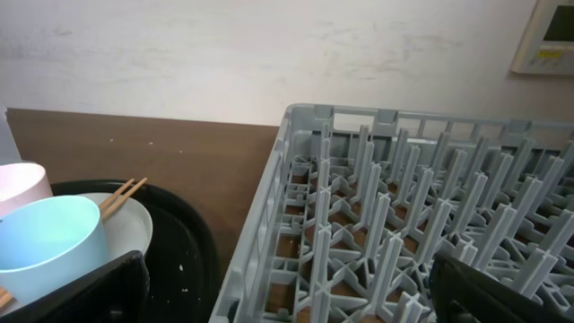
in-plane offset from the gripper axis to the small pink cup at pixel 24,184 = 25.5 cm to the left, then 6.6 cm down
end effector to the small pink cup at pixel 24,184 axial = 17.3 cm
